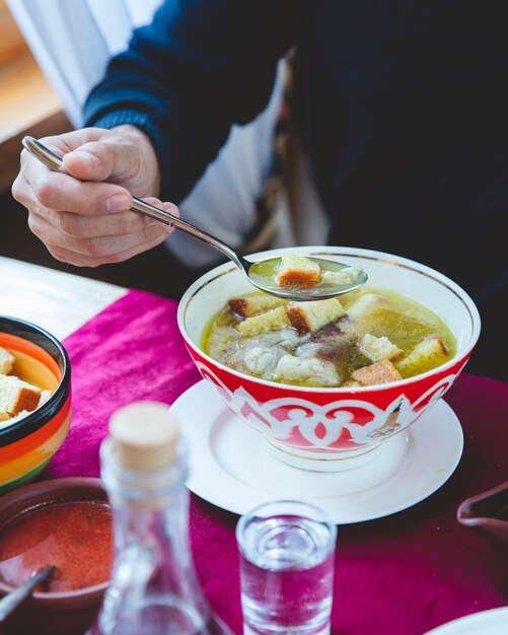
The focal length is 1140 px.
How far away from the viewer does the small bowl seen at (332, 409) sit?
Options: 32 centimeters | 58 centimeters | 106 centimeters | 193 centimeters

58 centimeters

I need to know: is the crouton seen at (313, 313) over 41 centimeters from the camera?
Options: Yes | No

Yes

which one is more distant the cork stopper seen at (144, 436) or the bowl rim seen at (338, 252)
Options: the bowl rim | the cork stopper

the bowl rim

Determine the distance from the white saucer plate seen at (337, 493) to the crouton seen at (313, 313).
Options: 78 centimeters | 22 centimeters | 12 centimeters | 41 centimeters

12 centimeters

How far are the cork stopper seen at (144, 436) and the small bowl seen at (332, 409) from each other?
Options: 85 centimeters | 18 centimeters | 39 centimeters | 187 centimeters

18 centimeters

Could you work out the distance between the bowl rim seen at (338, 252) and pixel (144, 534)?
Options: 15 centimeters | 32 centimeters | 67 centimeters

32 centimeters

Check: the white saucer plate seen at (337, 493) nearer than 40 centimeters to camera?
Options: No | Yes

No

